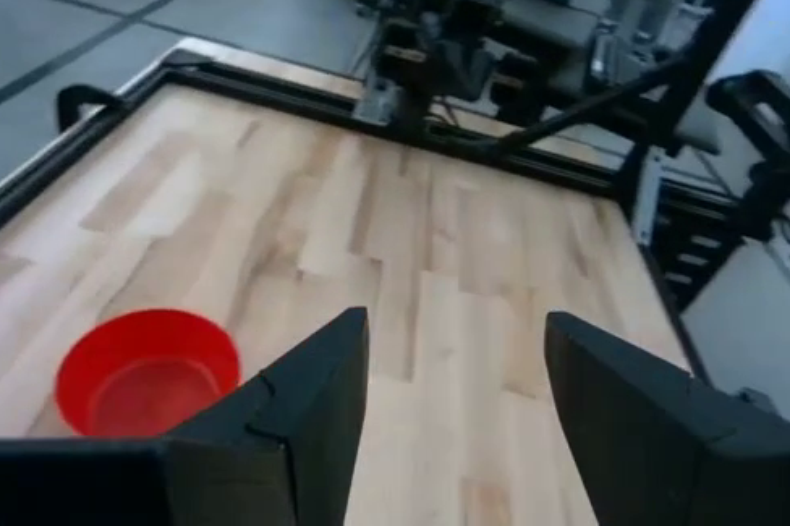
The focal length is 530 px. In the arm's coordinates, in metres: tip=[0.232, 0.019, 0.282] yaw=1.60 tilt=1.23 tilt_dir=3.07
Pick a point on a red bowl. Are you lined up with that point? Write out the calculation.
Red bowl: at (148, 373)
Going straight down, the gripper lands: below the image
Gap right in the image ≈ -0.136 m
Gap up in the image ≈ 0.164 m
Image right, in the arm's axes = (cos(yaw), sin(yaw)) = (cos(1.60), sin(1.60)) = (-0.029, 1.000)
Image up, in the arm's axes = (-sin(yaw), cos(yaw)) = (-1.000, -0.029)
Move = gap right · image right + gap up · image up = -0.136 · (-0.029, 1.000) + 0.164 · (-1.000, -0.029) = (-0.160, -0.141) m
Goal = tip + move = (0.232, 0.019) + (-0.160, -0.141) = (0.072, -0.122) m
Distance to move = √((-0.160)² + (-0.141)²) = 0.213 m
Lined up (within 0.02 m)? 0.213 ≥ 0.02, so no
